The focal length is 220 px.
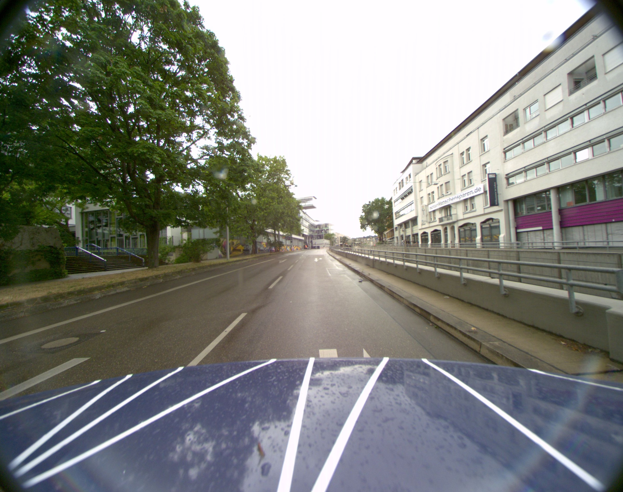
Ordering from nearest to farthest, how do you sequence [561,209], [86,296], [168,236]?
1. [86,296]
2. [561,209]
3. [168,236]

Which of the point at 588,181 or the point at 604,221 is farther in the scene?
the point at 588,181

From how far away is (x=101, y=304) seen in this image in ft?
23.8

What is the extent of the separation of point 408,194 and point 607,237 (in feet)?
119

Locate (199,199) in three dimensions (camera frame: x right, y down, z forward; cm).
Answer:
(-1099, -470, 2114)

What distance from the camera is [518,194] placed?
2388cm

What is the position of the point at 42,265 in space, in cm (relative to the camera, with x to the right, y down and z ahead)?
(-1716, 110, 1391)

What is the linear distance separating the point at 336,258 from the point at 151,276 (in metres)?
15.6

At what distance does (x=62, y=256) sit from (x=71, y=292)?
11.0 metres

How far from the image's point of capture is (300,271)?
45.0 ft

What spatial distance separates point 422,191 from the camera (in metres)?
44.3

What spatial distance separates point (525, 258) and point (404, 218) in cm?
4481

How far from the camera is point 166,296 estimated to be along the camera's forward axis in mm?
8145

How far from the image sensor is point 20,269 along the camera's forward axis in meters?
12.9

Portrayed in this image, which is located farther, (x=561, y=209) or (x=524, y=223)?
(x=524, y=223)

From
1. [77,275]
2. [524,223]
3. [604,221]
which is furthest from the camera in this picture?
[524,223]

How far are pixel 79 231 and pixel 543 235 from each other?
6262 cm

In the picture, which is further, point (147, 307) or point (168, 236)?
point (168, 236)

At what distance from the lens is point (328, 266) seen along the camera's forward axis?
16.4 m

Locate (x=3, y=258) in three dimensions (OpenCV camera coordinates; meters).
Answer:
(-17.24, 0.56, 12.22)

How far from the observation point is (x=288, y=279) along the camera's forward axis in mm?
10977

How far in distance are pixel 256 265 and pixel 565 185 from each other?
28.9 metres

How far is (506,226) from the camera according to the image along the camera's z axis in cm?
2562
